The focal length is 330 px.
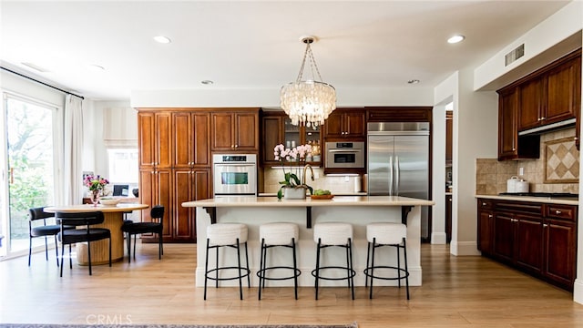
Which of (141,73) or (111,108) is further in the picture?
(111,108)

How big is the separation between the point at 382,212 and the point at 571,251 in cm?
170

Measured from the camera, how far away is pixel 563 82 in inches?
131

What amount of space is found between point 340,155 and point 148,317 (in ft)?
12.9

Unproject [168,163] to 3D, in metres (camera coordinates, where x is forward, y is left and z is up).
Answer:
(5.57, 2.09, 0.01)

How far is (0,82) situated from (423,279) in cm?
592

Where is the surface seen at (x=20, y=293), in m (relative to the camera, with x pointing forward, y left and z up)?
(3.17, 2.62, -1.25)

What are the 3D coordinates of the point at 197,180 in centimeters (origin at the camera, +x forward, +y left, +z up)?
(554, 159, -28)

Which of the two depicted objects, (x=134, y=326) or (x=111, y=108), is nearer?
(x=134, y=326)

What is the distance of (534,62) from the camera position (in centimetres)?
345

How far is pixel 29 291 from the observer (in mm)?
3240

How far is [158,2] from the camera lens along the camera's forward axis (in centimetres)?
271

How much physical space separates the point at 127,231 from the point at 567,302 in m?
4.90

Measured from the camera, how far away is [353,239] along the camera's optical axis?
3418mm

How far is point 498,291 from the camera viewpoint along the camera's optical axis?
320 centimetres

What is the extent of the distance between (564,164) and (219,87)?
15.8 ft

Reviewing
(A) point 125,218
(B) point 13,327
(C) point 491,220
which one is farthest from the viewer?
(A) point 125,218

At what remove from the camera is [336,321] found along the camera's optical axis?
255 cm

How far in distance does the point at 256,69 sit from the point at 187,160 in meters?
2.09

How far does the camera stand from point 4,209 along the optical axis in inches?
179

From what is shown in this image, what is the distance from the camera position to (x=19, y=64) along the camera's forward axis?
4.23m

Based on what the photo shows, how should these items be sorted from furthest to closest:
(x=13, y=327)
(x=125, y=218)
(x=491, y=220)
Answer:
(x=125, y=218) → (x=491, y=220) → (x=13, y=327)

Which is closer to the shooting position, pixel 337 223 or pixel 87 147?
pixel 337 223
